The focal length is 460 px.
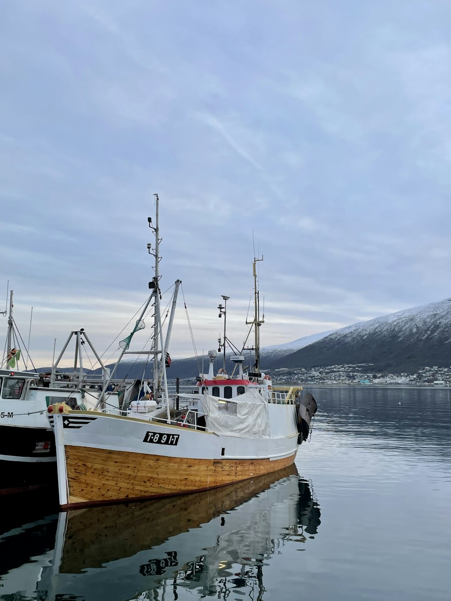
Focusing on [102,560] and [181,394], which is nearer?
[102,560]

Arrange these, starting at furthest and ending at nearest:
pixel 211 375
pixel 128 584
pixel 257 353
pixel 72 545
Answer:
1. pixel 257 353
2. pixel 211 375
3. pixel 72 545
4. pixel 128 584

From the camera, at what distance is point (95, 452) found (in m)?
20.6

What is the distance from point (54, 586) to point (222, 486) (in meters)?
14.1

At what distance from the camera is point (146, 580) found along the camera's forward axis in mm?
13555

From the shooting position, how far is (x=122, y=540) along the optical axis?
16656 millimetres

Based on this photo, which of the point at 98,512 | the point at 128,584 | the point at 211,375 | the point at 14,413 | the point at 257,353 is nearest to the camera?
the point at 128,584

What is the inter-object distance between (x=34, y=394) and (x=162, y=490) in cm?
976

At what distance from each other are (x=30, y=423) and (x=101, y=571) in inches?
538

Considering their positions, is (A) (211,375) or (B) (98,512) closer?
(B) (98,512)

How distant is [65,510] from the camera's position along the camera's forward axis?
67.1ft

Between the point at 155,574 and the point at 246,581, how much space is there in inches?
107

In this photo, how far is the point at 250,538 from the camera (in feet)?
58.1

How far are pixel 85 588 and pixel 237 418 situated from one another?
14.3 meters

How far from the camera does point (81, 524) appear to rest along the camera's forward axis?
1858cm

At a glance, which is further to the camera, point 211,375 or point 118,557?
point 211,375

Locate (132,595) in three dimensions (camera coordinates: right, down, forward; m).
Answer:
(-2.54, 8.04, 12.64)

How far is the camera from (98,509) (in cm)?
2069

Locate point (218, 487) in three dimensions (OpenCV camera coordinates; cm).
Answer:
(-39, 1039, 2578)

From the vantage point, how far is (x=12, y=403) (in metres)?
25.6

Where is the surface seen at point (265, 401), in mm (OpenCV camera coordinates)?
(2523, 6387, 29359)

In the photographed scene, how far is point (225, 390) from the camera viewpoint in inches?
1169

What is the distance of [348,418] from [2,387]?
5955 centimetres
